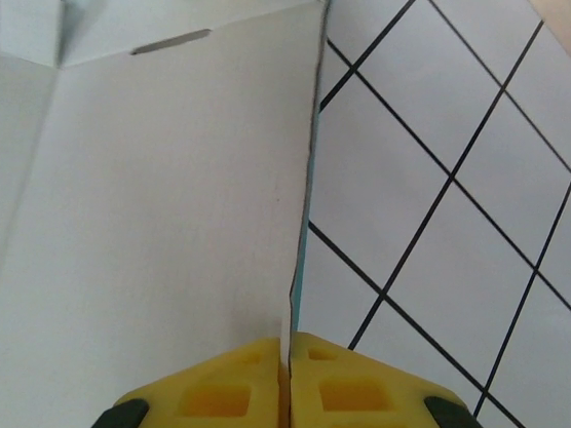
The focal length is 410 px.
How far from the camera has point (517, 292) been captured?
290 millimetres

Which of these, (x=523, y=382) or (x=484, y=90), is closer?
(x=523, y=382)

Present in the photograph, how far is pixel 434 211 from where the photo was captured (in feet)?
0.881

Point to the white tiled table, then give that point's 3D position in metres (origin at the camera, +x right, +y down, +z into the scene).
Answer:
[428,162], at (0.096, -0.034, 0.273)

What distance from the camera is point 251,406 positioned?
62 millimetres

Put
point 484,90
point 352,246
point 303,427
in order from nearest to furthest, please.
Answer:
point 303,427
point 352,246
point 484,90

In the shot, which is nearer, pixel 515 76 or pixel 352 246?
pixel 352 246

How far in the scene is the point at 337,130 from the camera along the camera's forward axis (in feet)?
0.803

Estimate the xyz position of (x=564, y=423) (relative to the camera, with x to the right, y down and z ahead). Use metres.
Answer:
(0.196, 0.147, 0.291)

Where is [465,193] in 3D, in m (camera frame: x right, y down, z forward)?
(0.125, -0.014, 0.283)

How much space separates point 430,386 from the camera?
6.7 centimetres

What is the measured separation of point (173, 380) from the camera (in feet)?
0.228

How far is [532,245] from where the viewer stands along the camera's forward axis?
1.002 ft

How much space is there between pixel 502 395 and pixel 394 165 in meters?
0.167

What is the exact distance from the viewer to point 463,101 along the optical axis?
0.975 feet

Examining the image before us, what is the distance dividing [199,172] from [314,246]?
10.2cm

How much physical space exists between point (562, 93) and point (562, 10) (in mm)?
69

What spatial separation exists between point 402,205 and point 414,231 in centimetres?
1.8

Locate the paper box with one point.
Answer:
(130,224)
